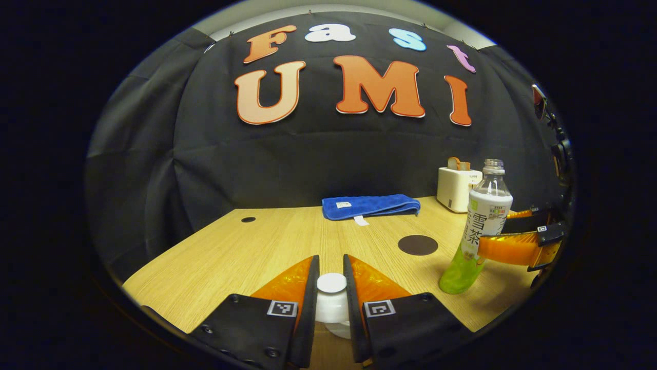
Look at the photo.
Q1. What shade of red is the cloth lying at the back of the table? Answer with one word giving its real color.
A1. Blue

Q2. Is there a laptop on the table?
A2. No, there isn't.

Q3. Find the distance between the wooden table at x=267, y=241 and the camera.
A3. ~40.9 centimetres

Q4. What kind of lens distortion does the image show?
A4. Fisheye, with dark corners

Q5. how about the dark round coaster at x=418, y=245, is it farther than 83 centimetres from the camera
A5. no

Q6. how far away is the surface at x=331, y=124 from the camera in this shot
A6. ~58.2 centimetres

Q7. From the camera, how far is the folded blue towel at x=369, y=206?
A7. ~58.1 centimetres

